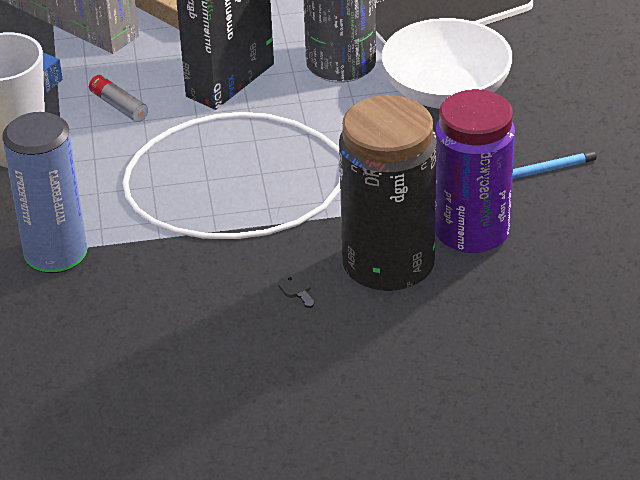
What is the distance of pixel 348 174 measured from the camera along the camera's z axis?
1437mm

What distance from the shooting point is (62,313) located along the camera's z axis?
4.908 ft

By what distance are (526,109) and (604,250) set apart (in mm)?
200

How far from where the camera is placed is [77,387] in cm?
143.3

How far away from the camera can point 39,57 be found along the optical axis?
1.58 meters

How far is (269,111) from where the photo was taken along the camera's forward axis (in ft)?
5.54

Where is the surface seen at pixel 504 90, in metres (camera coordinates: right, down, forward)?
(0.170, -0.138, 1.702)

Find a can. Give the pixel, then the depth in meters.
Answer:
[45,191], 1.469 meters

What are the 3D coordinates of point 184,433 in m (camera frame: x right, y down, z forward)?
(-0.102, 0.146, 1.393)

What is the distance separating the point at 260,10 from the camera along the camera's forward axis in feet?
5.54

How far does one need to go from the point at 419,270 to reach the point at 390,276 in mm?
25

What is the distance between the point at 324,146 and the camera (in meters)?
1.65

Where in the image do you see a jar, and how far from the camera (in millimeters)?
[474,170], 1469 millimeters

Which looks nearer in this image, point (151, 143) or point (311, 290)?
point (311, 290)

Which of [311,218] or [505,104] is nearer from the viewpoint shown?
[505,104]

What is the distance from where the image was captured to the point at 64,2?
69.59 inches

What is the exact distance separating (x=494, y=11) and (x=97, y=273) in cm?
50.0

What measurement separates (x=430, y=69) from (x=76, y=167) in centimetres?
34.4

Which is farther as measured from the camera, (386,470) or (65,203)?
(65,203)
